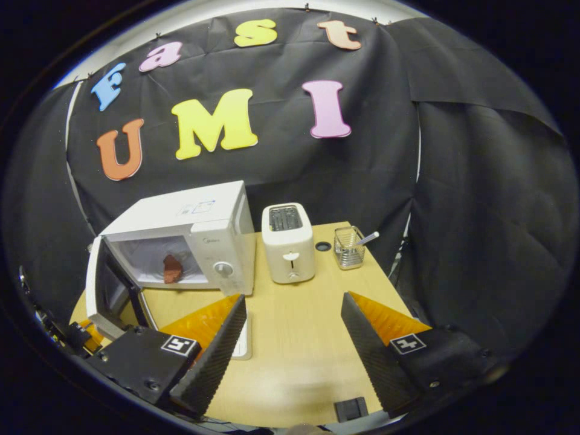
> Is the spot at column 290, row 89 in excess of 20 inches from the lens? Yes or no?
Yes.
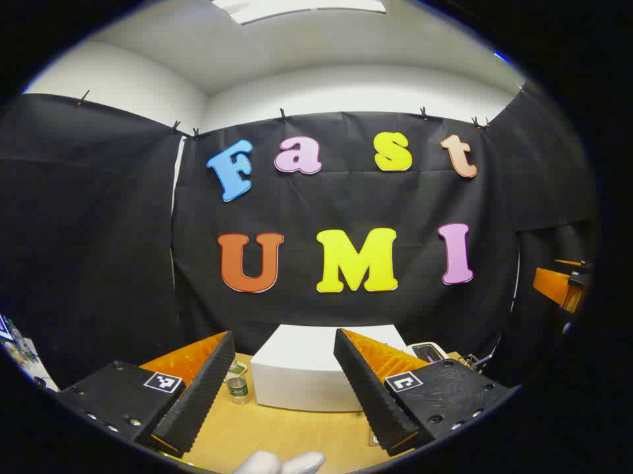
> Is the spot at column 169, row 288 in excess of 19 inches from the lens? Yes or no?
Yes.
